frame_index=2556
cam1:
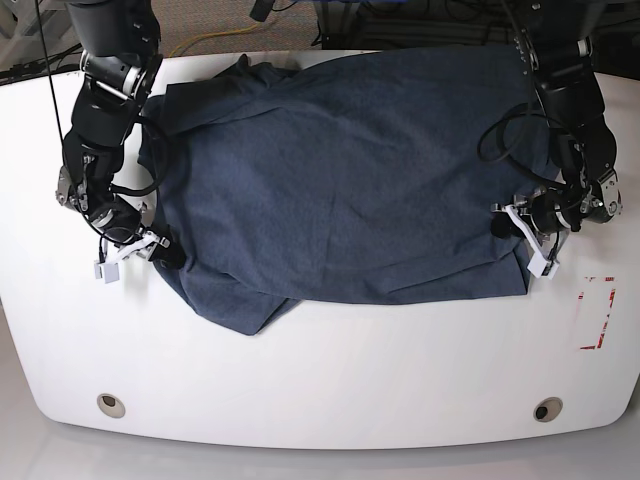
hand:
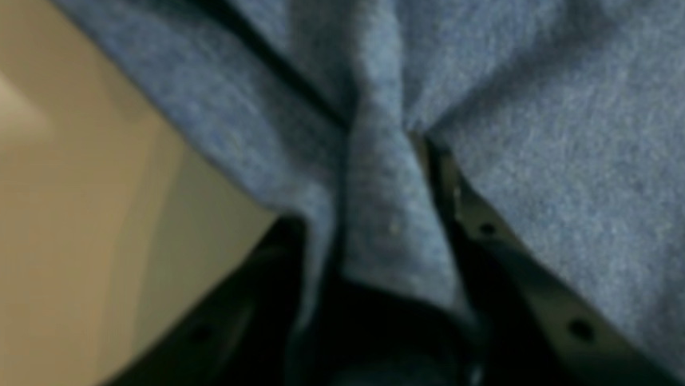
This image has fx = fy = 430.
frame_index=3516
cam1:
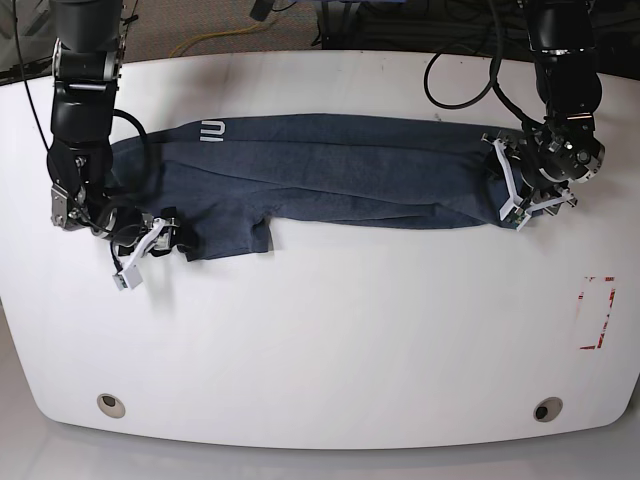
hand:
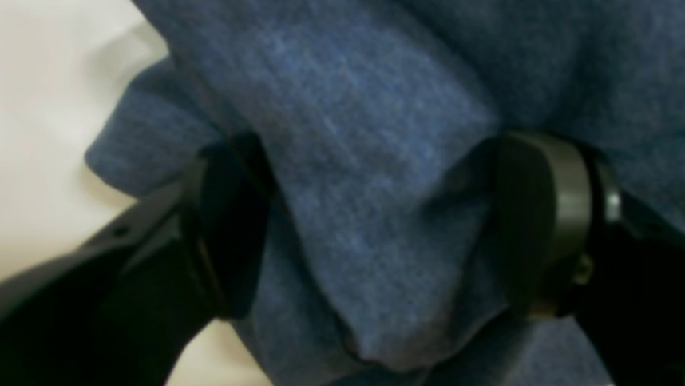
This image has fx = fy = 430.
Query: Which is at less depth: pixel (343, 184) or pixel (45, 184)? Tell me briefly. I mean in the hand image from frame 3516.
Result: Pixel (343, 184), it seems.
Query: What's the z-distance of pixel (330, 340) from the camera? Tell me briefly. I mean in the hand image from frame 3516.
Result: 104 millimetres.
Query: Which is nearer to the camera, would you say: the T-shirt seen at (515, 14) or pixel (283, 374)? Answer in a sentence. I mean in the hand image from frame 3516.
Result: It looks like the T-shirt seen at (515, 14) is nearer.
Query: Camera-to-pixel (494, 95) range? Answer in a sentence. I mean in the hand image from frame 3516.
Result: Its depth is about 88 millimetres.
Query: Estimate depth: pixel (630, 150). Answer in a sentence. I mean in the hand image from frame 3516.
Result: The camera is 84 millimetres from pixel (630, 150).
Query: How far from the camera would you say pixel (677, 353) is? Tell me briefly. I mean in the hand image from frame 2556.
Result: Roughly 130 millimetres.
